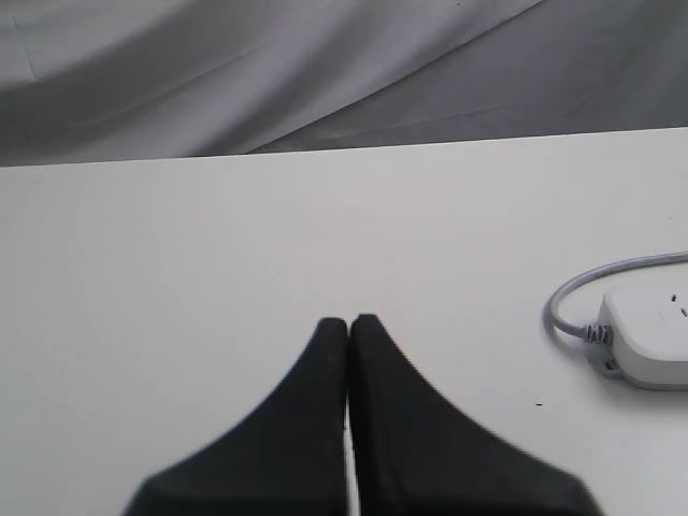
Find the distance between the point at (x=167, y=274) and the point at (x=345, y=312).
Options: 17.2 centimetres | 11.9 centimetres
17.2 centimetres
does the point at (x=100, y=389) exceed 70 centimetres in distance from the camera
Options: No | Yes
No
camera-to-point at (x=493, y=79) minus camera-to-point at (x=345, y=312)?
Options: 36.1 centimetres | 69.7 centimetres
69.7 centimetres
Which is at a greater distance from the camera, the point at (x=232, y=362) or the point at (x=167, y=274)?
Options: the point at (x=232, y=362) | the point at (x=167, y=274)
the point at (x=167, y=274)
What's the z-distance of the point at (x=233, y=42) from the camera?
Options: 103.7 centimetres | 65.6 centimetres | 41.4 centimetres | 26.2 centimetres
103.7 centimetres
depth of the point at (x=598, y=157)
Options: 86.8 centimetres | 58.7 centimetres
58.7 centimetres
